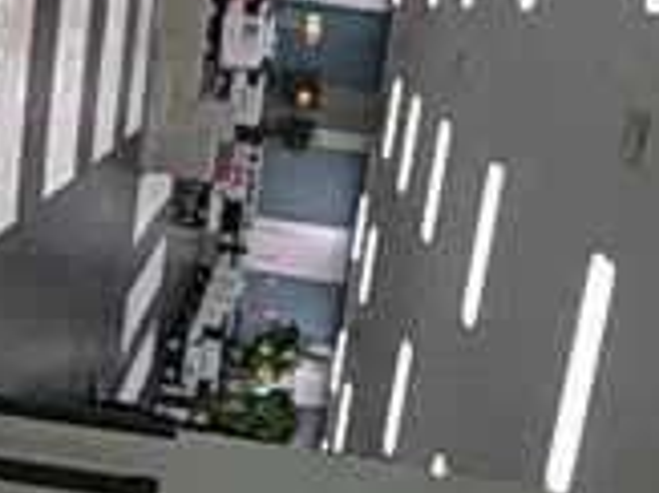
Who's farther from the camera here, the point at 18,365 or the point at 479,208? point at 479,208
Who's farther from the camera here, the point at 479,163 or the point at 450,50? point at 450,50
Who's farther from the camera here, the point at 568,321 or the point at 82,402? point at 82,402
Find the real distance, not the image one, between the point at 18,365 and the point at 479,163. (Unit: metres) Just the number. 4.3
